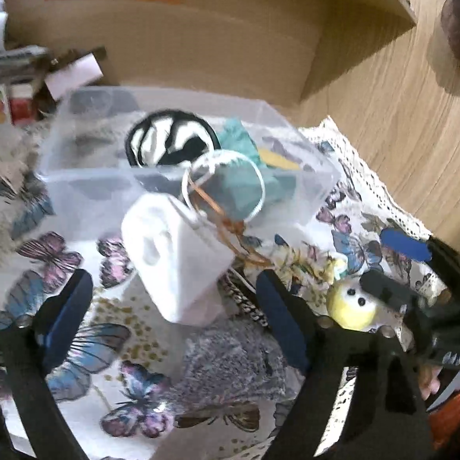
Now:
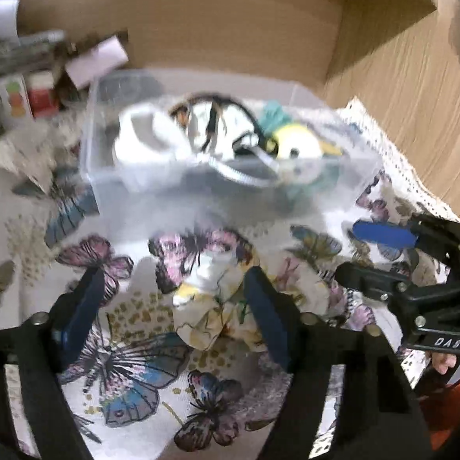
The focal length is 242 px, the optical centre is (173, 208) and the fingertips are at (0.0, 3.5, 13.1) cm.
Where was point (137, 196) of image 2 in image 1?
[93, 201]
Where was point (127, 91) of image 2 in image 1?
[99, 105]
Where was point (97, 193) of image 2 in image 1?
[53, 197]
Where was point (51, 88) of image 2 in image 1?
[30, 99]
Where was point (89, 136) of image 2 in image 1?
[50, 146]
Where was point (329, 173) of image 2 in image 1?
[284, 185]
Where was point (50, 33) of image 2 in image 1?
[33, 48]
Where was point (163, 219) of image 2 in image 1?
[113, 223]
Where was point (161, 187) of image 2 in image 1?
[115, 194]
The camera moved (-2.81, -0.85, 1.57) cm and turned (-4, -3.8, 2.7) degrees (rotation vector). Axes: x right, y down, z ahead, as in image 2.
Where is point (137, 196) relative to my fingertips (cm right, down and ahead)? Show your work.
Match in image 1: (93, 201)
Lens distortion: too large to triangulate
Estimated depth ≈ 13.6 cm
Right of the camera = (x - centre x) × depth / focal length = (137 - 173) × 13.6 / 242 = -2.0 cm
Down from the camera = (y - centre y) × depth / focal length = (196 - 208) × 13.6 / 242 = -0.7 cm
Offset = (right, down, depth) - fingertips = (-2.0, -0.7, 13.6) - (0.0, 3.5, 13.1) = (-2.0, -4.2, 0.5) cm
Between the fingers? no
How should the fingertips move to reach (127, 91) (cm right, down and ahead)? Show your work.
Match in image 1: (99, 105)
Lens distortion: too large to triangulate
Estimated depth ≈ 23.3 cm
Right of the camera ≈ -5.0 cm
Down from the camera ≈ -12.5 cm
Offset = (right, down, depth) - fingertips = (-5.0, -12.5, 23.3) - (0.0, 3.5, 13.1) = (-5.0, -16.0, 10.2) cm
Between the fingers? no
